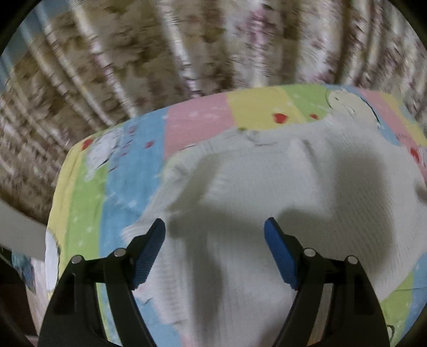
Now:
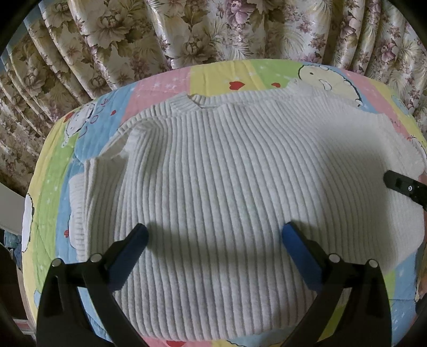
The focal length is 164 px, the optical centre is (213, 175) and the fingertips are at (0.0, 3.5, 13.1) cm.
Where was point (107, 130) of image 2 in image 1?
[147, 166]
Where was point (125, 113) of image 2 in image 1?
[166, 146]
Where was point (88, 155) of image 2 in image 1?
[129, 194]
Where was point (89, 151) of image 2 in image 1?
[129, 190]
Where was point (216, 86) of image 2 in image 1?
[260, 118]
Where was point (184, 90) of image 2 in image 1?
[231, 122]
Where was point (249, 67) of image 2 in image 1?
[284, 95]
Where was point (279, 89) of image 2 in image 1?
[319, 121]
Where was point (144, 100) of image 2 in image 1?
[186, 131]
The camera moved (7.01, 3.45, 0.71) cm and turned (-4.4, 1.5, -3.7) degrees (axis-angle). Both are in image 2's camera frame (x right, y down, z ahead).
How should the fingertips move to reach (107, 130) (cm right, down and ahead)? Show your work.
Same point in image 1: (147, 166)
Lens distortion: too large to triangulate
Depth ≈ 21.6 cm
Right of the camera ≈ -17.1 cm
Down from the camera ≈ -7.2 cm
From the fingertips = (right, down, depth) - fingertips = (-17.1, -7.2, 21.6) - (0.0, 3.5, 13.1) = (-17.1, -10.7, 8.5) cm
Between the fingers? no
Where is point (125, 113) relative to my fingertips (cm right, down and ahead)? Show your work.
Same point in image 1: (166, 146)
Lens distortion: too large to triangulate
Depth ≈ 22.6 cm
Right of the camera ≈ -14.5 cm
Down from the camera ≈ -10.1 cm
From the fingertips = (right, down, depth) - fingertips = (-14.5, -10.1, 22.6) - (0.0, 3.5, 13.1) = (-14.5, -13.6, 9.5) cm
Between the fingers? no
